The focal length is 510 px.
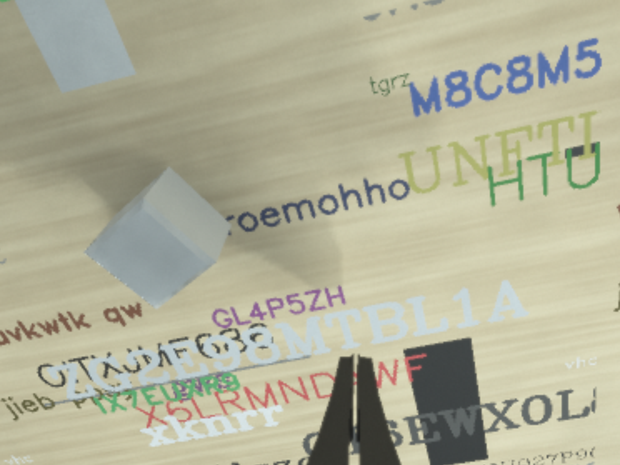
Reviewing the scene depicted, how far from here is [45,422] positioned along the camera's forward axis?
0.188 meters

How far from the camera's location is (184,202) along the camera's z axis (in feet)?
0.432

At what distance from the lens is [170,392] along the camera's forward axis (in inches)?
7.02

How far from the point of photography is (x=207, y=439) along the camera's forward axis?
0.620ft

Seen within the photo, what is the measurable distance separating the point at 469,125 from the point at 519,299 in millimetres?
58

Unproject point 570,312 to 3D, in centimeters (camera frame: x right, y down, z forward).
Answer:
(8.2, 2.5, 15.3)

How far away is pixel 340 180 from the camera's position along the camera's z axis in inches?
5.40

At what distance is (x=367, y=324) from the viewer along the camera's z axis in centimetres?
16.0

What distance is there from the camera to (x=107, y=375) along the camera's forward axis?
176 millimetres

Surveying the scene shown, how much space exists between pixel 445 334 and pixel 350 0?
10.1 cm

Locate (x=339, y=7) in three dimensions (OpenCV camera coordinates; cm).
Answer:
(0.7, -5.1, 11.7)

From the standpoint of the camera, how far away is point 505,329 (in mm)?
158

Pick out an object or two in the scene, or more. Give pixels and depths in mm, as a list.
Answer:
- block (160, 239): 123 mm
